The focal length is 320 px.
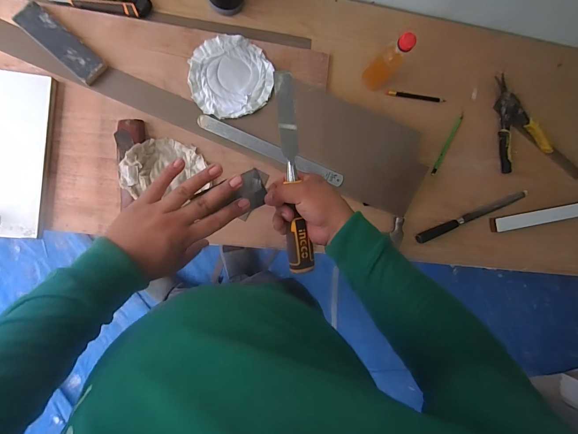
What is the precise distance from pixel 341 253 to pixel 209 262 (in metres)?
0.972

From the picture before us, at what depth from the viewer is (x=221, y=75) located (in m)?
0.682

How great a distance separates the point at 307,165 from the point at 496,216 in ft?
1.646

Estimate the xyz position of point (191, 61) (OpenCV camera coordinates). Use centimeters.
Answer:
(-20.3, -32.4, 66.4)

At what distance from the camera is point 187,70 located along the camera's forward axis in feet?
2.211

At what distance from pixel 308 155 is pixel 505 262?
1.880 feet

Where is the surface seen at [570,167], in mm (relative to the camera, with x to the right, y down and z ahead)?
(749, -131, 846)

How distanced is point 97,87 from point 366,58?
59.0 cm

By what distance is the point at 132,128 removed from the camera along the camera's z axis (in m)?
0.637

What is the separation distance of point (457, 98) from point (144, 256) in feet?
2.716

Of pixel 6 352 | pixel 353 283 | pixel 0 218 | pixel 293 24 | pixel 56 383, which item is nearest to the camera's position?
pixel 6 352

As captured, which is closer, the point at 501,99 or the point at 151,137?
the point at 151,137

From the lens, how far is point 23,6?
2.044 feet

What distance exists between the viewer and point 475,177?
2.670 feet

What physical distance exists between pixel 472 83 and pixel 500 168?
227 millimetres

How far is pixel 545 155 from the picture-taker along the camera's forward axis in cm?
81.9

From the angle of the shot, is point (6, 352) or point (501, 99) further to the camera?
point (501, 99)

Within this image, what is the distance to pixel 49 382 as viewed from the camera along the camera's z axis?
0.988 ft

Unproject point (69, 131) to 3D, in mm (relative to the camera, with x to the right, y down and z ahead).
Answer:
(-445, -174, 642)

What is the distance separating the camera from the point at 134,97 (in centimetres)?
66.4

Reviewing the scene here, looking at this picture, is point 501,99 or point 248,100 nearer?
point 248,100

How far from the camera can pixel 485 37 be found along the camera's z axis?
798 mm

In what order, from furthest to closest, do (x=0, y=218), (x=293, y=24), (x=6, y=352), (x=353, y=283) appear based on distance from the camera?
(x=293, y=24), (x=0, y=218), (x=353, y=283), (x=6, y=352)
